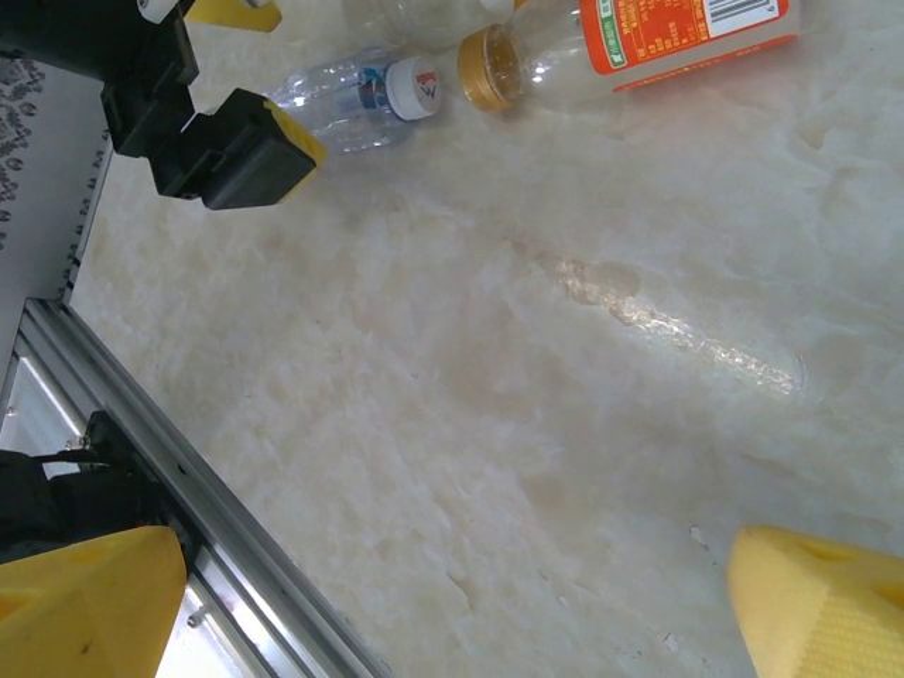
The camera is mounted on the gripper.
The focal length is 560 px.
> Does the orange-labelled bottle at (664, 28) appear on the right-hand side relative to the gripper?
yep
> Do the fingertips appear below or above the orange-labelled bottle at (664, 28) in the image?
below
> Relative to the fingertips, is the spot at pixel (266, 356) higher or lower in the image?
higher
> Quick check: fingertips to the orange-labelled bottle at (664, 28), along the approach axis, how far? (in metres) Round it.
0.19
